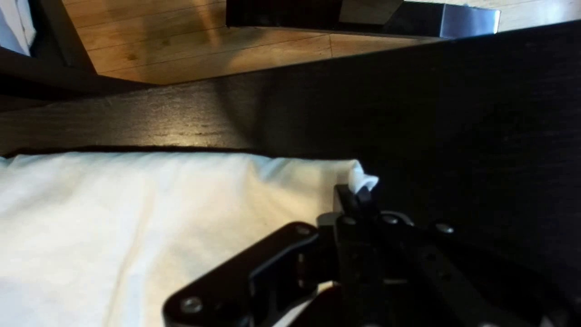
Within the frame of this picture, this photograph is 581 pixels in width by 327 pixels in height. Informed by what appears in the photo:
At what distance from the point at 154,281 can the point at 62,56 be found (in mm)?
479

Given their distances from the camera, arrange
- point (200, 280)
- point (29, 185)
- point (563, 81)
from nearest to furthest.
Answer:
point (200, 280), point (563, 81), point (29, 185)

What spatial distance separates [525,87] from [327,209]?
0.128 m

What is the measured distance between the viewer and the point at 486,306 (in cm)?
7.6

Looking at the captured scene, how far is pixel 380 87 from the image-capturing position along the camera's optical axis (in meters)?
0.189

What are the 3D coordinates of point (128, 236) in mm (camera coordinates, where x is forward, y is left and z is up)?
(203, 100, -43)

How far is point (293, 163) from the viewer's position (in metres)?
0.193

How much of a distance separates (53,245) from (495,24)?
0.987m

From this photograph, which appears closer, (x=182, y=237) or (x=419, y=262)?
(x=419, y=262)

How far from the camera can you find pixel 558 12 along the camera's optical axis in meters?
0.884

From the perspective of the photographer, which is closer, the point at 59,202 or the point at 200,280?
the point at 200,280

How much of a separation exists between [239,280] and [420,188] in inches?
5.43

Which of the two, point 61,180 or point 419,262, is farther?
point 61,180

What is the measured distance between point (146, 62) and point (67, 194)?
883 millimetres

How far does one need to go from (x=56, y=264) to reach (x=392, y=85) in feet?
0.749

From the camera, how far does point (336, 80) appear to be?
0.622ft

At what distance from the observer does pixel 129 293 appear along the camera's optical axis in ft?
0.655

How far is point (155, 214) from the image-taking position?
7.89 inches

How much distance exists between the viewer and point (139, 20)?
37.40 inches

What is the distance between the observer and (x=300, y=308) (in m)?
0.119

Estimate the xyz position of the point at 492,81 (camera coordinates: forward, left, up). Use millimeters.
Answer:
(184, -110, 47)

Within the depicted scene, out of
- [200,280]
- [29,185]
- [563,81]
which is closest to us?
[200,280]

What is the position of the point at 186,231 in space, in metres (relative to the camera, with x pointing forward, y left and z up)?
(0.200, 0.064, -0.039)
